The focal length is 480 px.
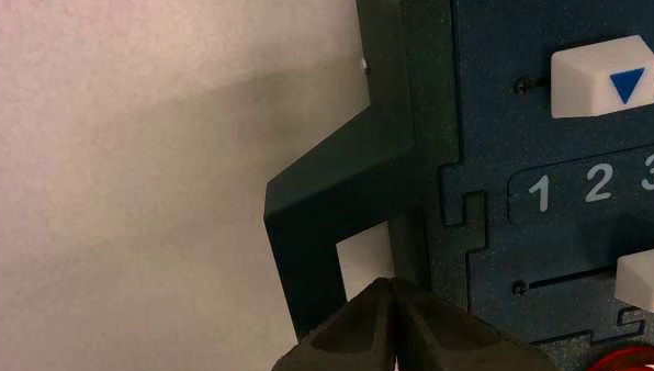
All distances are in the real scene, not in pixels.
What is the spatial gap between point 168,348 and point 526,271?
16.7 cm

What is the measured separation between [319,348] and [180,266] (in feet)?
0.412

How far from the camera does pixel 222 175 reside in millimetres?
182

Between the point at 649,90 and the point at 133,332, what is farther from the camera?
the point at 133,332

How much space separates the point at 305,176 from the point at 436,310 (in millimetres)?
44

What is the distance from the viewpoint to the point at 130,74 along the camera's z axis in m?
0.165

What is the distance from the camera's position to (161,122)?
173mm

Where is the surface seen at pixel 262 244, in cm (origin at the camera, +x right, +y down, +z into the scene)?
(-2.6, 2.4, 19.6)

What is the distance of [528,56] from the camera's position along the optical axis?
0.094 m

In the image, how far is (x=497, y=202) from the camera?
0.108 m

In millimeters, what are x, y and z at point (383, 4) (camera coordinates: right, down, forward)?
(12, -38, 101)

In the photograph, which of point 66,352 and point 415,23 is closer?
point 415,23

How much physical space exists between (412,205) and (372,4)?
47mm

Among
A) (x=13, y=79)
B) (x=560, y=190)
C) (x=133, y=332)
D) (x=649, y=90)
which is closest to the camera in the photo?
(x=649, y=90)

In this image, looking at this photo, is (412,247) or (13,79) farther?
(13,79)

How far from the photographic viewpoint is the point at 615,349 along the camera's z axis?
0.133 m

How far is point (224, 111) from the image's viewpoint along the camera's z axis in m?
0.172

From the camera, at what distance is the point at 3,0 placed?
0.155 m

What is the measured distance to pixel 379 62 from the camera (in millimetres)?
113

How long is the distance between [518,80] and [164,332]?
184 mm

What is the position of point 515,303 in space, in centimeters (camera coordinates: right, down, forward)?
(5.0, 3.2, 12.2)

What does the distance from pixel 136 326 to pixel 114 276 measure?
2.8 cm

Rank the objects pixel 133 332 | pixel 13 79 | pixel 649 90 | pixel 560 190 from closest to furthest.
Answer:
pixel 649 90
pixel 560 190
pixel 13 79
pixel 133 332
